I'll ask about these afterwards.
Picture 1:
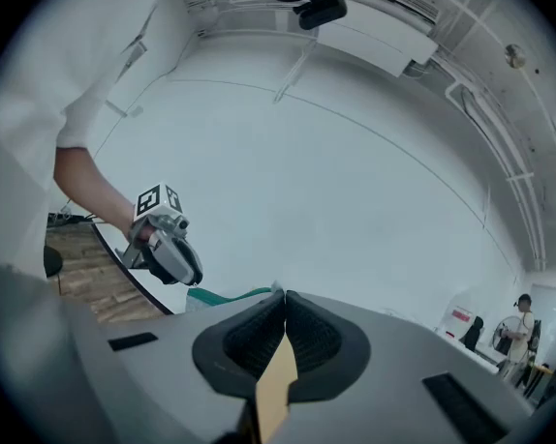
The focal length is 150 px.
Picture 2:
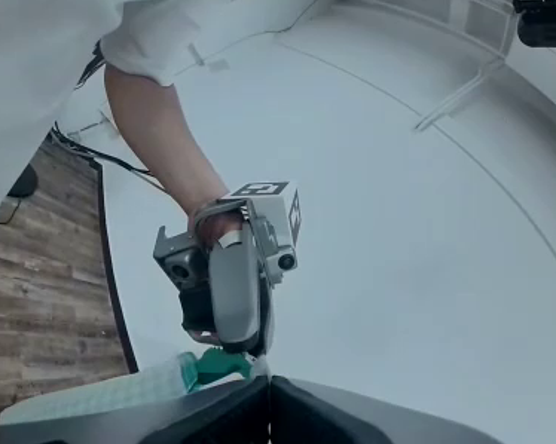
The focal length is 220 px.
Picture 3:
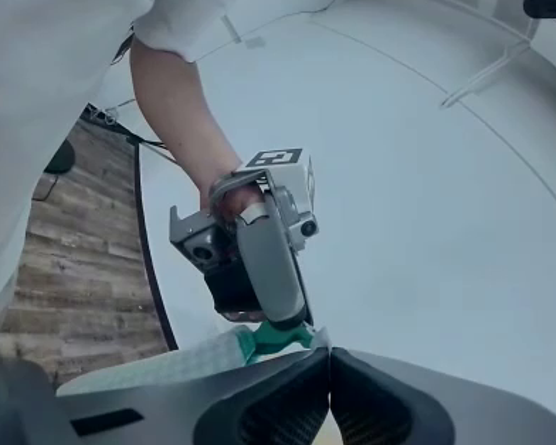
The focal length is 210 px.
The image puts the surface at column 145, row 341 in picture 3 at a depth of 42.0in.
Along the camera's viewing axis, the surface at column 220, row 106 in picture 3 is 64.8in out.
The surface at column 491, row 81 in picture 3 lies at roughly 30.7in from the camera.
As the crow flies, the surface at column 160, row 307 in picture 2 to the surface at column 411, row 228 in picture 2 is 51.1in.
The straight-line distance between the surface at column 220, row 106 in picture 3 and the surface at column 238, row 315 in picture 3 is 71.3in.
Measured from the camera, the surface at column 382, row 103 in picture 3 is 40.5in away.
